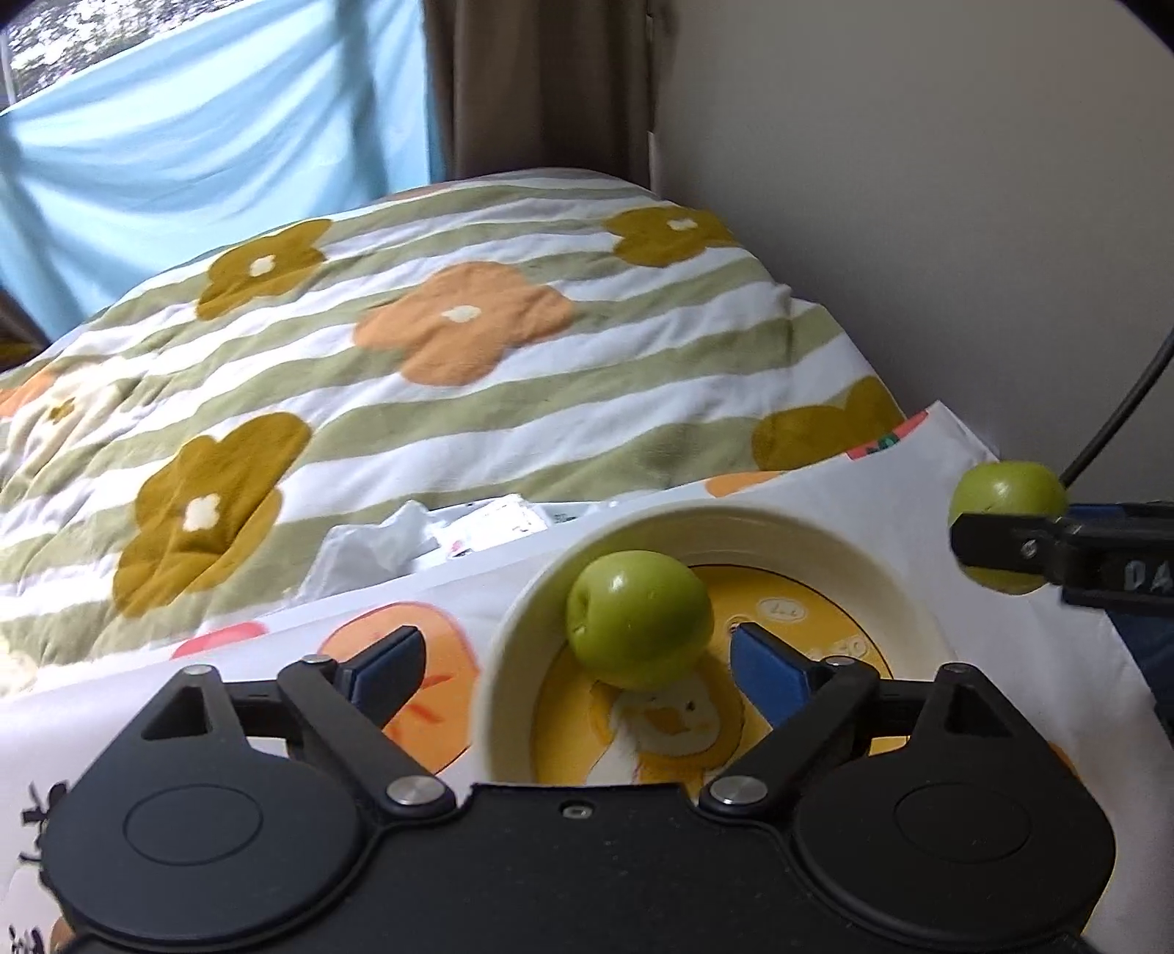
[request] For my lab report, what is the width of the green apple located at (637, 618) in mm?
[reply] 57 mm
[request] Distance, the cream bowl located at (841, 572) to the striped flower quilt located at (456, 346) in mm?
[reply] 555 mm
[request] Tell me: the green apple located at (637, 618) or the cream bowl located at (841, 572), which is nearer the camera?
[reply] the green apple
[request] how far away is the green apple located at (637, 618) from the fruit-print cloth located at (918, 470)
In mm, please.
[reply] 226 mm
